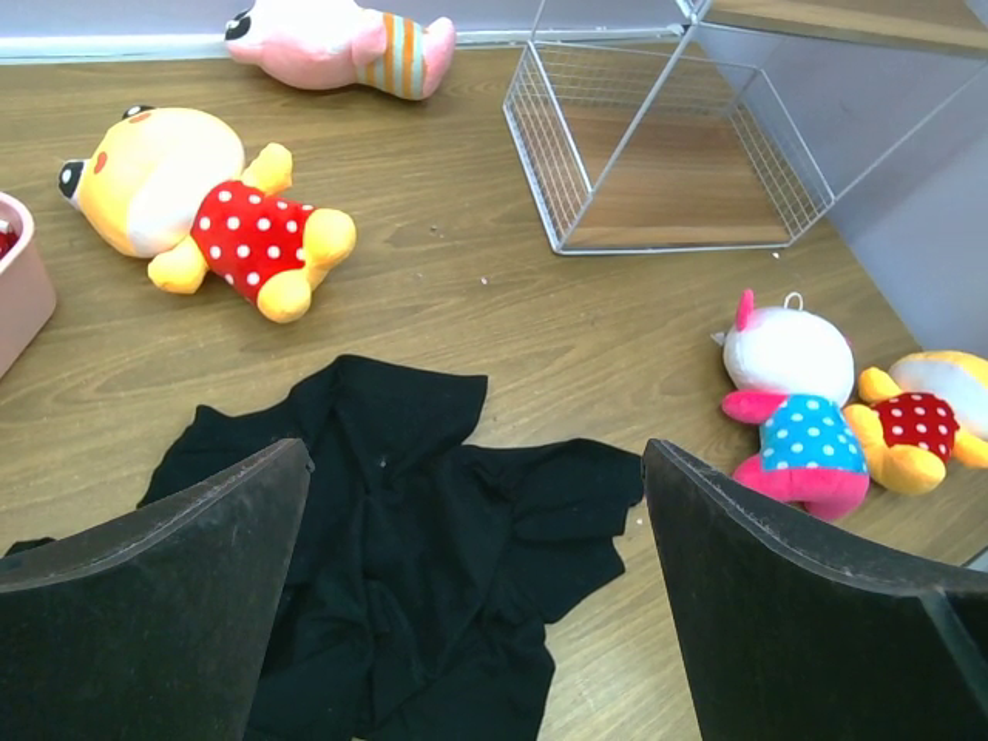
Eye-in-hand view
Left/right direction to push the pale pink doll at (x=788, y=358) to the toy at (x=165, y=192): left.
The pale pink doll at (x=788, y=358) is the target; the vertical direction the toy at (x=165, y=192) needs to travel in the image is down.
